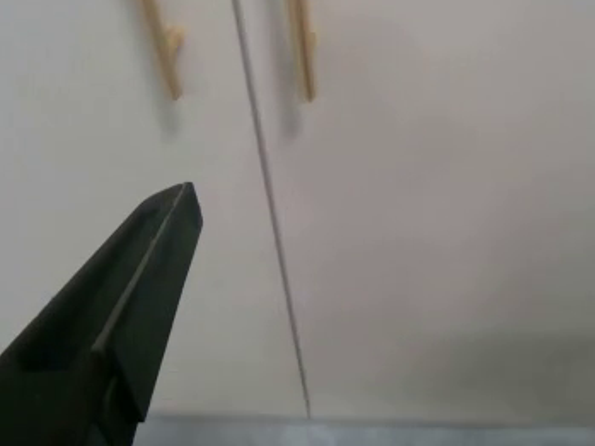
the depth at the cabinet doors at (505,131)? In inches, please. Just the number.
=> 13.8
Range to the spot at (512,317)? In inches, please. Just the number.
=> 19.7
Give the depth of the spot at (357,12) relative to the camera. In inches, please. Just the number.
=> 12.1
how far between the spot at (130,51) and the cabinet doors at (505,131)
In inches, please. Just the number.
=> 9.4
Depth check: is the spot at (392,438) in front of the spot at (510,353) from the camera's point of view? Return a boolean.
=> False
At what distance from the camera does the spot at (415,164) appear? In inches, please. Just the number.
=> 15.0
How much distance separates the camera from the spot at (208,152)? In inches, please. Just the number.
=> 15.4
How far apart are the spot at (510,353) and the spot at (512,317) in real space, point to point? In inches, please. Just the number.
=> 2.6
